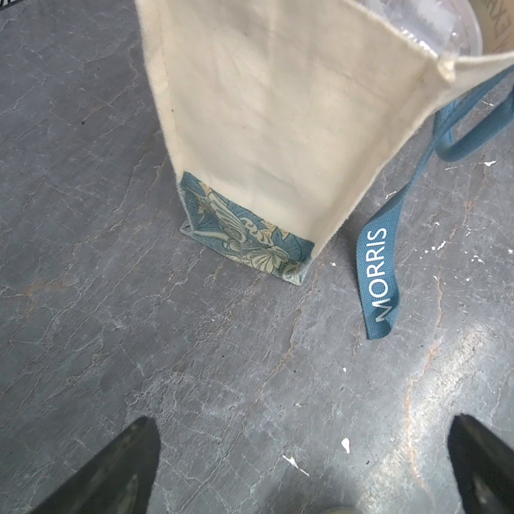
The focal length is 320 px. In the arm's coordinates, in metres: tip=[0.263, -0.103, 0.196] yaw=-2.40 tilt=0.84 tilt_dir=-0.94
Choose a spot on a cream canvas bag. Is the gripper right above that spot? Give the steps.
Cream canvas bag: pixel (295, 90)
Where the gripper would land: (277, 397)
Error right in the image ≈ -0.004 m
Error up in the image ≈ 0.122 m
Image right, in the arm's axes = (cos(yaw), sin(yaw)) = (cos(-2.40), sin(-2.40)) = (-0.737, -0.675)
Image up, in the arm's axes = (-sin(yaw), cos(yaw)) = (0.675, -0.737)
Move = error right * image right + error up * image up = -0.004 * (-0.737, -0.675) + 0.122 * (0.675, -0.737) = (0.085, -0.087) m
New position = tip + move = (0.263, -0.103) + (0.085, -0.087) = (0.348, -0.190) m
Length of the move = sqrt(0.085^2 + (-0.087)^2) = 0.122 m
Lined up (within 0.02 m)? 0.122 >= 0.02, so no
